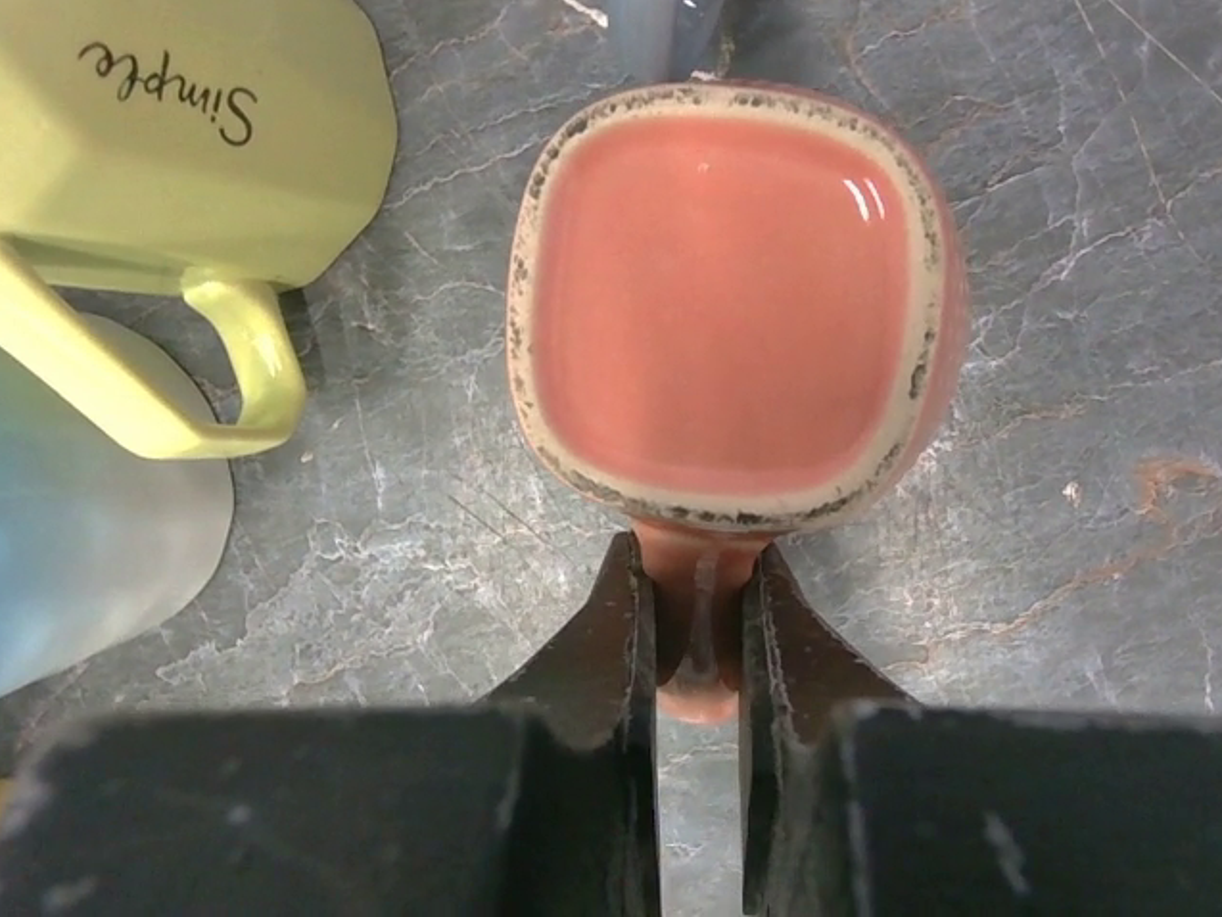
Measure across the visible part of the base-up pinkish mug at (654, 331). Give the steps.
Actual span ≈ 5.1 cm
Opposite edges: (517, 233), (881, 494)
Apparent span = √((881 − 517)² + (494 − 233)²) = 448 px
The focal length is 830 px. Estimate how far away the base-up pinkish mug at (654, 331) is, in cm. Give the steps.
Depth = focal length × actual span / apparent span = 830 × 5.1 / 448 = 9.4 cm
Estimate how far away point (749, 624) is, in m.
0.100
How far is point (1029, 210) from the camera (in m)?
0.186
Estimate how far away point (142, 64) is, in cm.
12.6
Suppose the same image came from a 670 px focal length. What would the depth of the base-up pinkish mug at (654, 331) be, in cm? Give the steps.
Depth = focal length × actual span / apparent span = 670 × 5.1 / 448 = 7.6 cm
